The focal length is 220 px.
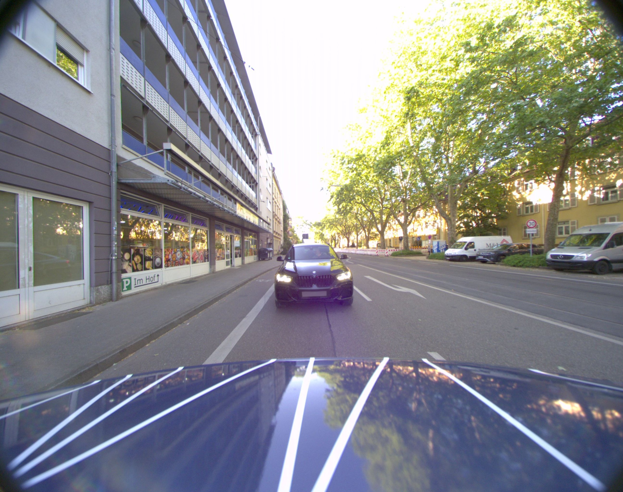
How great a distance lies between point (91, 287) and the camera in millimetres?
5128

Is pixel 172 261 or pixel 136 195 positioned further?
pixel 172 261

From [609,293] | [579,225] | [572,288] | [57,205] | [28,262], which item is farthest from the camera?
[579,225]

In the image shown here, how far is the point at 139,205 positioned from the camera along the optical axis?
7008mm

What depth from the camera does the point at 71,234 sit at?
16.0 feet

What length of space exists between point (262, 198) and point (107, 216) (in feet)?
72.9

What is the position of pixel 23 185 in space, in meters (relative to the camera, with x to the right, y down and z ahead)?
(-5.17, -1.12, 3.91)

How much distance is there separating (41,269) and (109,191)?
2.21m

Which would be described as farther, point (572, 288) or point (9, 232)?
point (572, 288)

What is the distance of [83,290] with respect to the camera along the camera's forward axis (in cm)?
505

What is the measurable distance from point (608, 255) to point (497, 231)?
71.8 ft

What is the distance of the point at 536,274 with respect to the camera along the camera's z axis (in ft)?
41.0

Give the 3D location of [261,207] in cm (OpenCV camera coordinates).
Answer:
(-620, -495, 2642)

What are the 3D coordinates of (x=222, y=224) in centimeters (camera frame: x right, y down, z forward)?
(-560, -150, 1363)

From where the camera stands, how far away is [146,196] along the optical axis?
685 cm

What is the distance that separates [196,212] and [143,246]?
9.02 m

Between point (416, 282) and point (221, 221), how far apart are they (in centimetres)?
1119

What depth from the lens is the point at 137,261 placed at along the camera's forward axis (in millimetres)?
6707

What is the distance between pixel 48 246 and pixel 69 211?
2.71 feet

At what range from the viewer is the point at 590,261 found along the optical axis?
1082 centimetres

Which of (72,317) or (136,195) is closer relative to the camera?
(72,317)

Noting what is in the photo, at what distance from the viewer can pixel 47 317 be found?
171 inches

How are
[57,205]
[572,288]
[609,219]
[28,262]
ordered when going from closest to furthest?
[28,262], [57,205], [572,288], [609,219]
